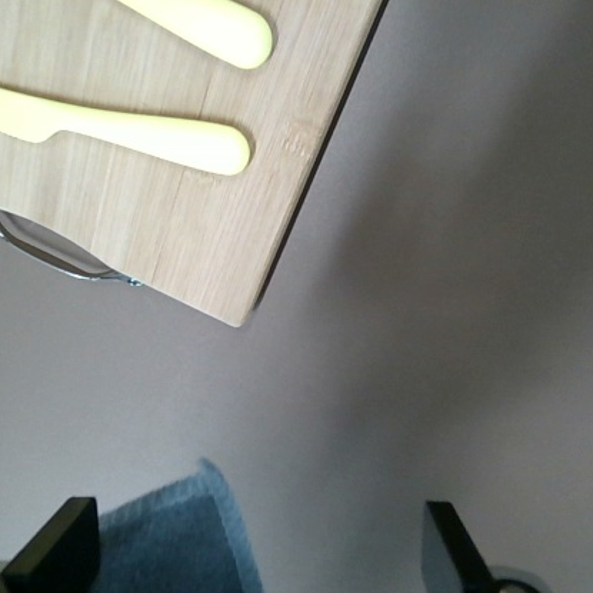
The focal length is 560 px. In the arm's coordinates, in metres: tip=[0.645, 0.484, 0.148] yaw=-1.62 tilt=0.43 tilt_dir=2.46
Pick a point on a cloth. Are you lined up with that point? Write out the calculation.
Cloth: pixel (176, 586)
Going straight down, the gripper lands at: (265, 512)
Error right in the picture ≈ -0.017 m
Error up in the picture ≈ -0.005 m
Picture right, in the arm's axes = (cos(yaw), sin(yaw)) = (cos(-1.62), sin(-1.62)) = (-0.049, -0.999)
Picture up, in the arm's axes = (-sin(yaw), cos(yaw)) = (0.999, -0.049)
Move = error right × picture right + error up × picture up = -0.017 × (-0.049, -0.999) + (-0.005) × (0.999, -0.049) = (-0.004, 0.017) m
New position = tip + move = (0.645, 0.484) + (-0.004, 0.017) = (0.641, 0.501) m
Length of the move = √((-0.004)² + 0.017²) = 0.017 m
Lined up (within 0.02 m)? 0.017 < 0.02, so yes
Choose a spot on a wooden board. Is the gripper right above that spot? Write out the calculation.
Wooden board: pixel (192, 233)
Going straight down, the gripper lands at: (265, 512)
Error right in the picture ≈ -0.078 m
Error up in the picture ≈ 0.039 m
Picture right, in the arm's axes = (cos(yaw), sin(yaw)) = (cos(-1.62), sin(-1.62)) = (-0.049, -0.999)
Picture up, in the arm's axes = (-sin(yaw), cos(yaw)) = (0.999, -0.049)
Move = error right × picture right + error up × picture up = -0.078 × (-0.049, -0.999) + 0.039 × (0.999, -0.049) = (0.043, 0.076) m
New position = tip + move = (0.645, 0.484) + (0.043, 0.076) = (0.688, 0.560) m
Length of the move = √(0.043² + 0.076²) = 0.087 m
Lined up (within 0.02 m)? 0.087 ≥ 0.02, so no
